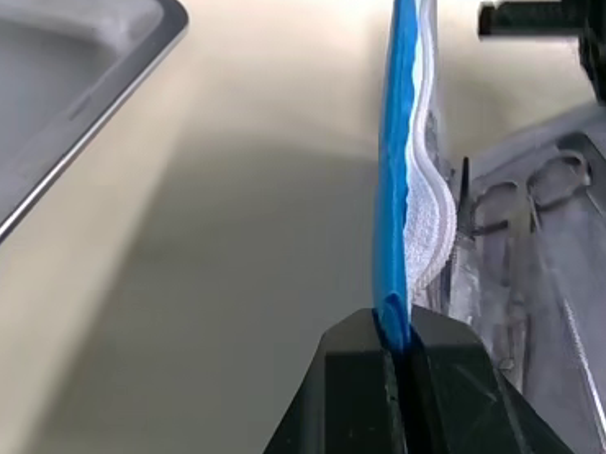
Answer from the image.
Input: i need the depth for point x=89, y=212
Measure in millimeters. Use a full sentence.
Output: Point x=89, y=212 has a depth from the camera of 201mm.
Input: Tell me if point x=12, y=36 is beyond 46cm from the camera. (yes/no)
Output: no
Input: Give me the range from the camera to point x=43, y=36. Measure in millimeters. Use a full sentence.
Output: Relative to the camera, point x=43, y=36 sits at a depth of 302mm.
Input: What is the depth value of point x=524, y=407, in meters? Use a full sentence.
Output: Point x=524, y=407 is at a depth of 0.069m.
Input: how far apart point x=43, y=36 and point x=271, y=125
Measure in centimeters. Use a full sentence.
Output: The vector from point x=43, y=36 to point x=271, y=125 has a length of 12.0cm.
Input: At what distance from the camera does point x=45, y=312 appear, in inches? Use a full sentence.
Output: Point x=45, y=312 appears at a camera distance of 6.5in.
